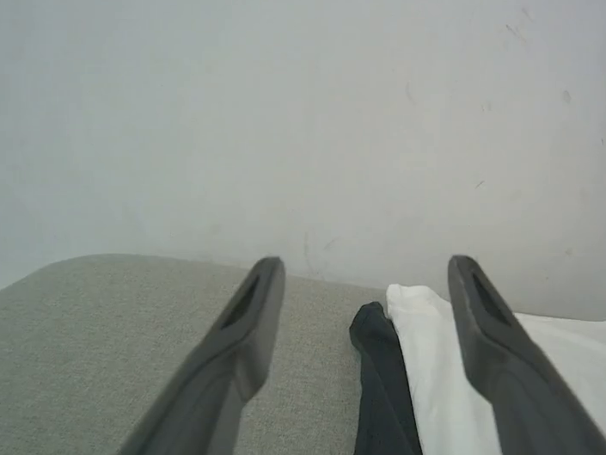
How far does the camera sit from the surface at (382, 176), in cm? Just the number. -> 57.8
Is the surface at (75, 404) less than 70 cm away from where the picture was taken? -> Yes
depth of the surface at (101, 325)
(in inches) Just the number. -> 16.7
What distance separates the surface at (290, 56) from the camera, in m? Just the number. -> 0.542
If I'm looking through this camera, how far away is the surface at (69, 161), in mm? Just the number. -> 683
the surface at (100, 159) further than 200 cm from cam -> No
